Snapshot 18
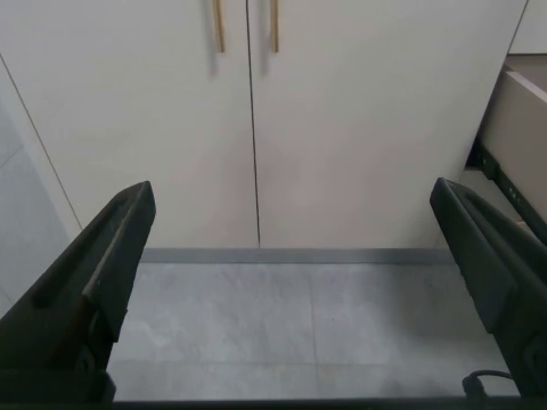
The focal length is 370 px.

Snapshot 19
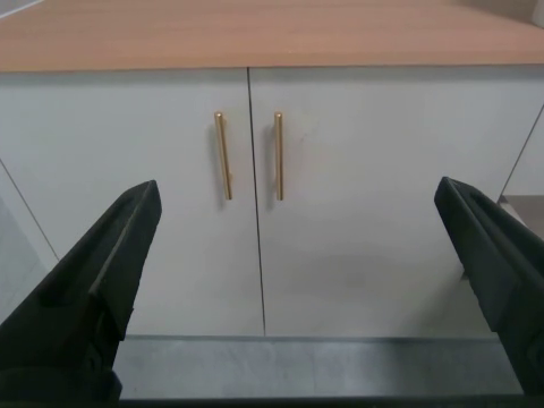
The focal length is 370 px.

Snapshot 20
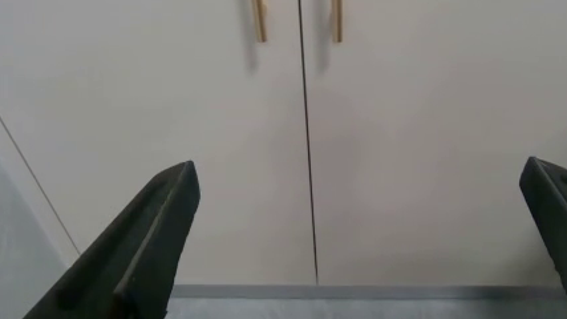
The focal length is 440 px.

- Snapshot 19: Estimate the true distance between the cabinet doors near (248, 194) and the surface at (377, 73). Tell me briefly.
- Just about 27.7 centimetres.
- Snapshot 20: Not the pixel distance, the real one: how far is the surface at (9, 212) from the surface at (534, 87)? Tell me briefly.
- Close to 74.5 centimetres.
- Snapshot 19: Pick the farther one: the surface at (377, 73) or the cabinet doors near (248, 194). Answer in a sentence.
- That would be the cabinet doors near (248, 194).
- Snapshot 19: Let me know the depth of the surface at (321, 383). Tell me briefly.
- Somewhere near 97.0 centimetres.
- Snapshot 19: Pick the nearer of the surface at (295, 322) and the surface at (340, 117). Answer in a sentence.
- The surface at (340, 117) is closer.
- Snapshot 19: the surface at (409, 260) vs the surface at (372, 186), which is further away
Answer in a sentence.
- The farther one is the surface at (409, 260).
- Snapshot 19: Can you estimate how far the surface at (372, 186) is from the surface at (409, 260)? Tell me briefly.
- approx 21.7 centimetres
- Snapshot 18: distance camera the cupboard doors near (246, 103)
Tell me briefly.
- 66.7 centimetres or so.
